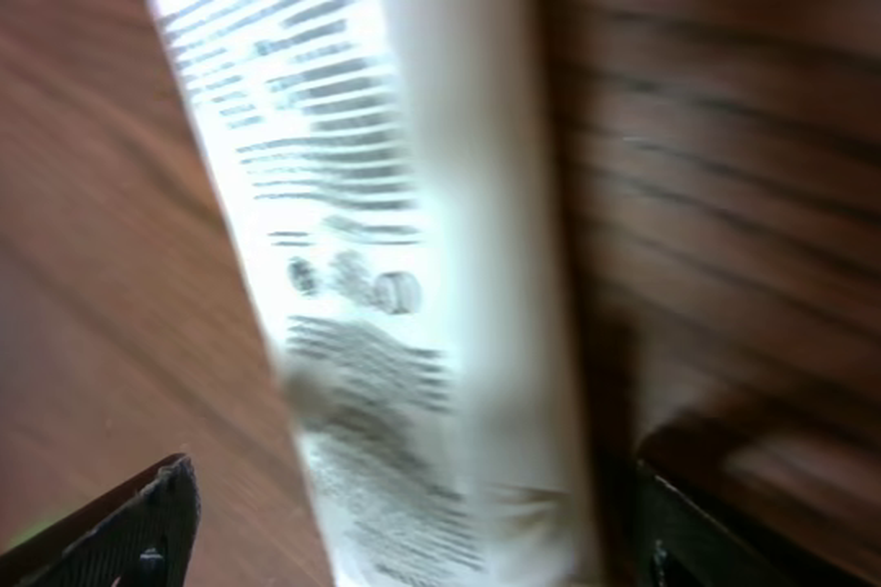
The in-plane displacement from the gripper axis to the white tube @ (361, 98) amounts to 0.7 cm left and 6.5 cm up.
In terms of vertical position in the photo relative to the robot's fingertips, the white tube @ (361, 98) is further up.
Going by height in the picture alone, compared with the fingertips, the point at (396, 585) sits lower.
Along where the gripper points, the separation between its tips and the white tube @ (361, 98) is 1 centimeter.
